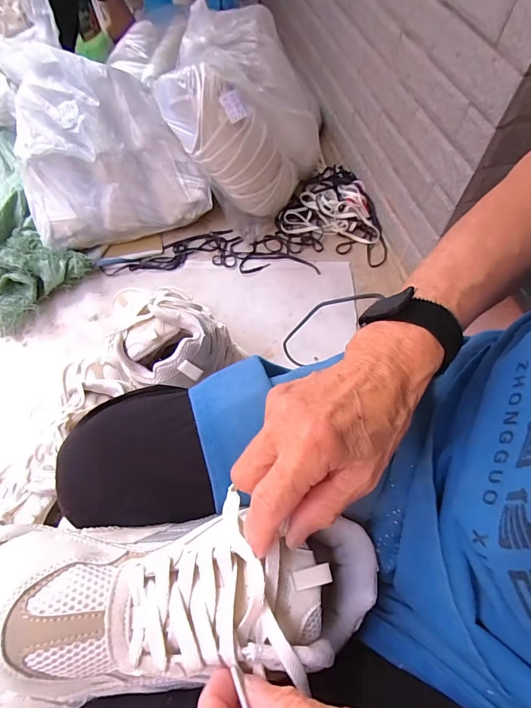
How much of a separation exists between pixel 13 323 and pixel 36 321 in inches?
1.93

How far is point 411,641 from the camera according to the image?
0.795ft

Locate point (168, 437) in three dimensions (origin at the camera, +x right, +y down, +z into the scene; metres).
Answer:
(-0.067, 0.058, 0.262)

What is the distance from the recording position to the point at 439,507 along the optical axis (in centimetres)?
24.2

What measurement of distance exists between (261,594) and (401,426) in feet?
0.391

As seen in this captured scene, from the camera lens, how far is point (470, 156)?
0.642m

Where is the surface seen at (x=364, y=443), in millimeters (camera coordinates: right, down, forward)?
(51, 47, 197)

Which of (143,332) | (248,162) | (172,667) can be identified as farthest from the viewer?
(248,162)

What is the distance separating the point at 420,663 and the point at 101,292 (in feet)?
2.937

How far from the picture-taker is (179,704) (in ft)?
0.660

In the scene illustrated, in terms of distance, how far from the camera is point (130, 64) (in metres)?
1.129

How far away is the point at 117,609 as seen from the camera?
19.5 centimetres

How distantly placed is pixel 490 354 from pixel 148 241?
0.873 metres

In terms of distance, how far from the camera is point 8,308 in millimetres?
833

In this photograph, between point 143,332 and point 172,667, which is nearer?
point 172,667

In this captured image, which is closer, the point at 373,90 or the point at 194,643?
the point at 194,643

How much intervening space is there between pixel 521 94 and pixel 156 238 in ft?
2.498

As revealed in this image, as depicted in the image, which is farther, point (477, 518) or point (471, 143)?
point (471, 143)

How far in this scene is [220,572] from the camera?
0.214 metres

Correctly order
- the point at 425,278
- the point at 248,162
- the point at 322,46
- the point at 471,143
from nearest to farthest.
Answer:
the point at 425,278 < the point at 471,143 < the point at 248,162 < the point at 322,46

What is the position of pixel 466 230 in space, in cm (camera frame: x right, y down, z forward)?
(13.5, -8.2, 26.8)

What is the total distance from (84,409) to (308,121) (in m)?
0.818

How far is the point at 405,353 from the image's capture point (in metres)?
0.226
